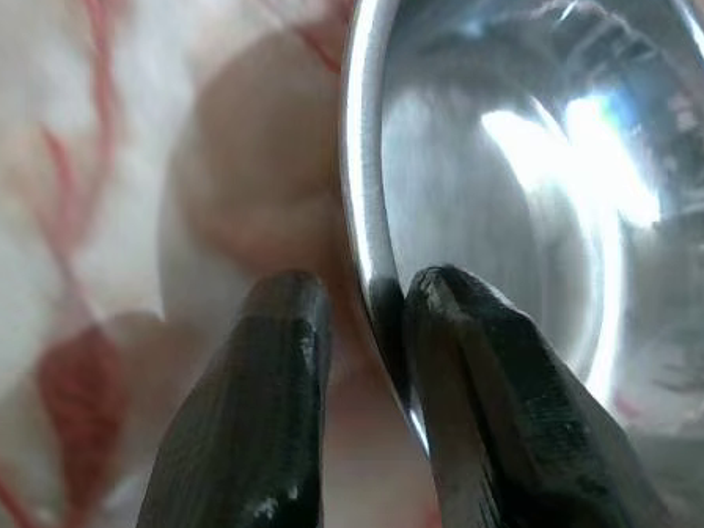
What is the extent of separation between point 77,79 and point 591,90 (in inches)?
5.76

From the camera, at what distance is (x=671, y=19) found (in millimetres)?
180

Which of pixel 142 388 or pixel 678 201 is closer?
pixel 142 388

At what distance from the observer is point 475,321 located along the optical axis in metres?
0.08

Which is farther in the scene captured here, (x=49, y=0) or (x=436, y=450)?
(x=49, y=0)

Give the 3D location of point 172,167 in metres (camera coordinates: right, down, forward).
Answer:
(-0.035, -0.019, 0.121)

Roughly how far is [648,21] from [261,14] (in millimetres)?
111

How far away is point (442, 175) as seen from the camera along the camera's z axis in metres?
0.17

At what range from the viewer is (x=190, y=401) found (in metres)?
0.07

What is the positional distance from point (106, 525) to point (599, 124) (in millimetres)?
172

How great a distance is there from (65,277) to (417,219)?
8.4cm

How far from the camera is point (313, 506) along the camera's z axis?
6.4 cm

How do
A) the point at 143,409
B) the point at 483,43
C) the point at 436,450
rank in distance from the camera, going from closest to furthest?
the point at 436,450, the point at 143,409, the point at 483,43

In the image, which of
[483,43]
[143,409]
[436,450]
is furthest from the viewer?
[483,43]

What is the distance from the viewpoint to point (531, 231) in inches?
7.41

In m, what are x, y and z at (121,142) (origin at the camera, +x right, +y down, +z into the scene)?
(-0.043, -0.022, 0.115)

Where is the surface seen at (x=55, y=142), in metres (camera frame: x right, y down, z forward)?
(-0.051, -0.021, 0.107)

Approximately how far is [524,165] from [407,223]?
2.12 inches

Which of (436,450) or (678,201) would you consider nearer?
(436,450)

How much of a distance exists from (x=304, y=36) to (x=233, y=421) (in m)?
0.11

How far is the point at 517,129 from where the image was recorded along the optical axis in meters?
0.19

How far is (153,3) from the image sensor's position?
124 millimetres

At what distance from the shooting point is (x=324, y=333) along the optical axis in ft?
0.27
